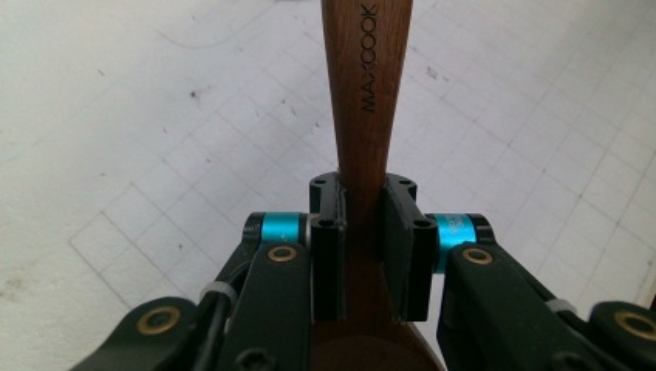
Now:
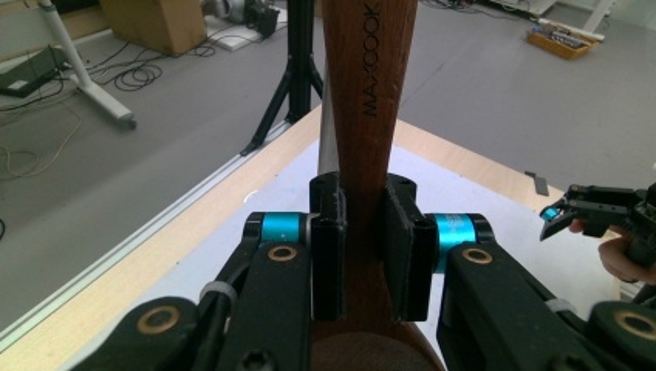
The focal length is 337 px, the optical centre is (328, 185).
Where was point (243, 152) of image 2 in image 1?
out of view
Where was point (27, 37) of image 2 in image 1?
out of view
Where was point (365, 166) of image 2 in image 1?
moved
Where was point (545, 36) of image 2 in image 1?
out of view
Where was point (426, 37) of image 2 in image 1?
out of view
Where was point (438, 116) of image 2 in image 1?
out of view
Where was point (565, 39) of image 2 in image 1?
out of view
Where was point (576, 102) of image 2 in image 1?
out of view
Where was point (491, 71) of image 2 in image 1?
out of view
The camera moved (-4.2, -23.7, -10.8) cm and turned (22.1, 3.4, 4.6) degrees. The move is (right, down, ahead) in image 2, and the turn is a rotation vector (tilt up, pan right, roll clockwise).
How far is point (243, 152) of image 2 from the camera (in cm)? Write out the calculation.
Same point in image 1: out of view, so can't triangulate
Estimated depth ≈ 149.6 cm
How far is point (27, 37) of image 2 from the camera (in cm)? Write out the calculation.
Same point in image 1: out of view, so can't triangulate
Estimated depth ≈ 139.1 cm
